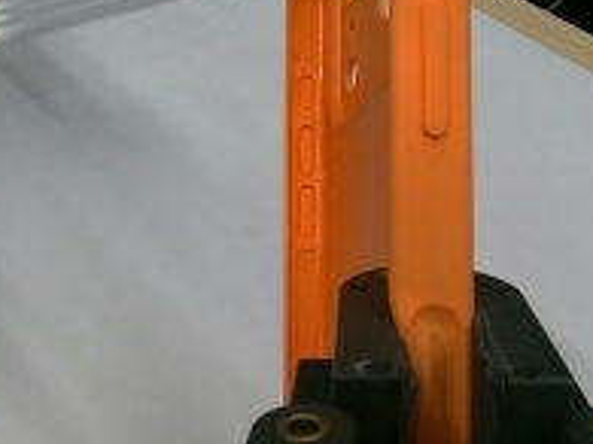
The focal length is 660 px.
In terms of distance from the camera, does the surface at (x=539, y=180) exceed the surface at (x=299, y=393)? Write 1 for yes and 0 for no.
1
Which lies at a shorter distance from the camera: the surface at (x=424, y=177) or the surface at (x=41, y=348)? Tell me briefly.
Should be the surface at (x=424, y=177).
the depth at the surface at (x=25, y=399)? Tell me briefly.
Somewhere near 0.188 meters.
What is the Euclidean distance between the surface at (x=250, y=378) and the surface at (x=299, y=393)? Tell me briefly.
About 0.124 meters, straight-line.
